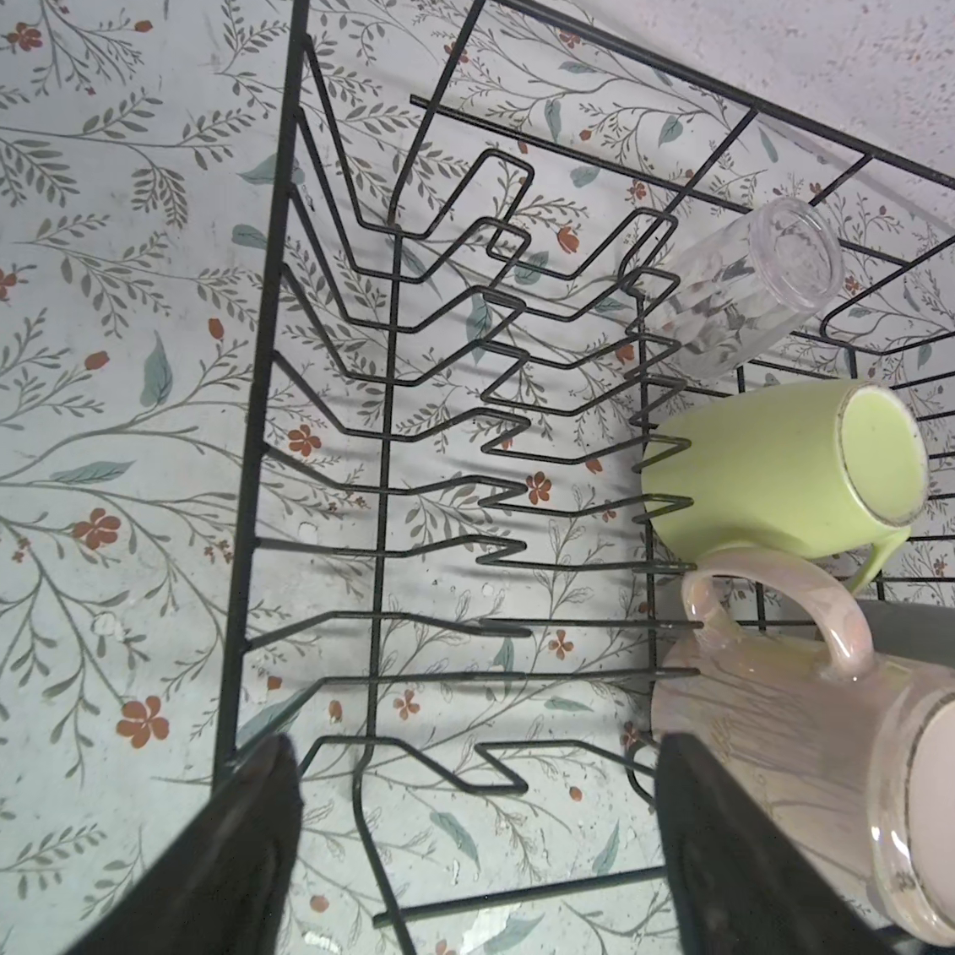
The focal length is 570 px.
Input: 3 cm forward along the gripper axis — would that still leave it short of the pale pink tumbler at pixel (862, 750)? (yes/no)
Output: Yes.
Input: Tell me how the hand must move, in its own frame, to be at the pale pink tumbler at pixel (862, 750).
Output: Move the gripper 0.131 m right, 0.087 m down and 0.066 m forward.
